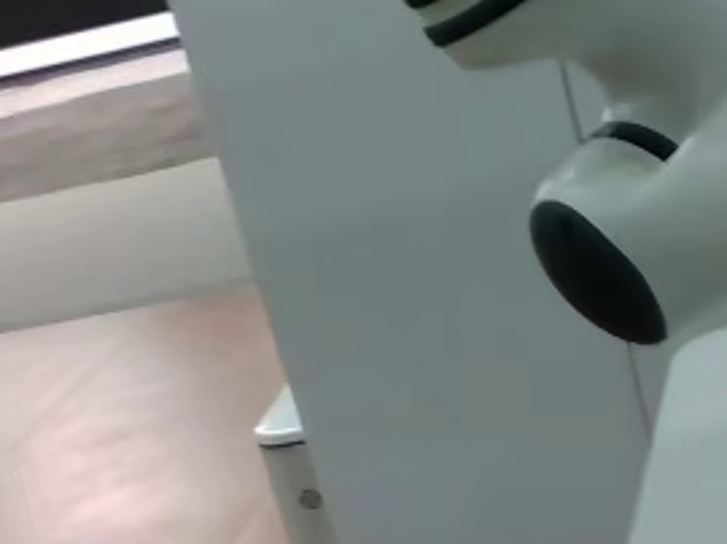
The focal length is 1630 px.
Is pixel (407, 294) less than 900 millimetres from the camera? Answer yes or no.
No.
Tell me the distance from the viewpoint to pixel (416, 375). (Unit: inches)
61 inches.
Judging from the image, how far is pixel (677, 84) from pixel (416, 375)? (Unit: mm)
1171 millimetres.
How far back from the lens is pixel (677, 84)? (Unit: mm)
393 millimetres.
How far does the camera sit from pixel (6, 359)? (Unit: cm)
336 centimetres.
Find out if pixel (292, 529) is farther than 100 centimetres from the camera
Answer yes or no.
Yes.
